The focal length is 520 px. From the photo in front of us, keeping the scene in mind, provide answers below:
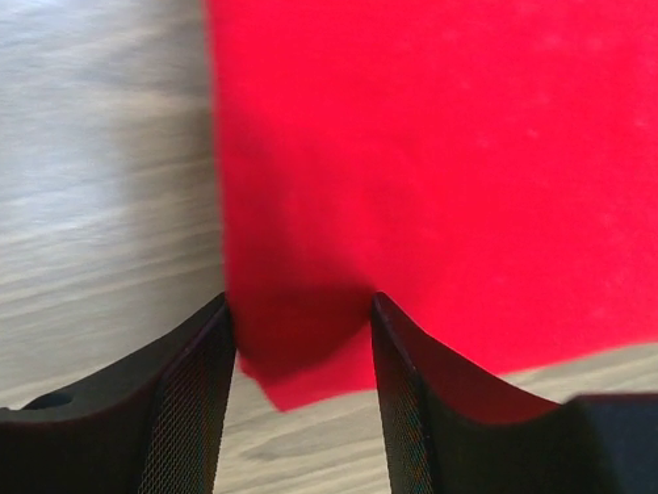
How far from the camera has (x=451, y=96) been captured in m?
0.13

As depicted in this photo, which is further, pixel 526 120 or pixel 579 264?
pixel 579 264

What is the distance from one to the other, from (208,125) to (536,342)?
130 millimetres

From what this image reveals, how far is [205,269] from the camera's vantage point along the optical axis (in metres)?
0.14

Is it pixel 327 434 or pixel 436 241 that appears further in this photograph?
pixel 327 434

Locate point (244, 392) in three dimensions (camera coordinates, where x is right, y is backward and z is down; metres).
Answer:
(-0.028, -0.171, 0.048)

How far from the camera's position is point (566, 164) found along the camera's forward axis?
0.15 meters

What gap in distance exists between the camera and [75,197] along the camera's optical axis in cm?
12.7

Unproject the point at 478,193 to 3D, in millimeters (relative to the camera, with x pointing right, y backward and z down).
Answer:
(43, -148, -15)

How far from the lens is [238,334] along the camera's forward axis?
0.15m

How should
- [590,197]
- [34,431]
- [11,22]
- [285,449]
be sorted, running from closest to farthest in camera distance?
[34,431] < [11,22] < [590,197] < [285,449]

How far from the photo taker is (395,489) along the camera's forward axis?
10.7 centimetres

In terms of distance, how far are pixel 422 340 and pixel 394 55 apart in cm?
6.9

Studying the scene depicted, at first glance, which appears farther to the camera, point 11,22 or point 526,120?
point 526,120

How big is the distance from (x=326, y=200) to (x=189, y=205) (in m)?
0.04

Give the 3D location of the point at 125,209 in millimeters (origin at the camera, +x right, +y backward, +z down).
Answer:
(-53, -132, -10)

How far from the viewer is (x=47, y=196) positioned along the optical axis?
0.412ft

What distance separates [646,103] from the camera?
145mm

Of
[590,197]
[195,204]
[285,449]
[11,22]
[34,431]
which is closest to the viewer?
[34,431]

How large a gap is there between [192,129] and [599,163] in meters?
0.12

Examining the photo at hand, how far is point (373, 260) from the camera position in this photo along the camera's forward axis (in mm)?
151

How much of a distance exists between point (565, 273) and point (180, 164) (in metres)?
0.12

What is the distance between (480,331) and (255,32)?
0.12 m
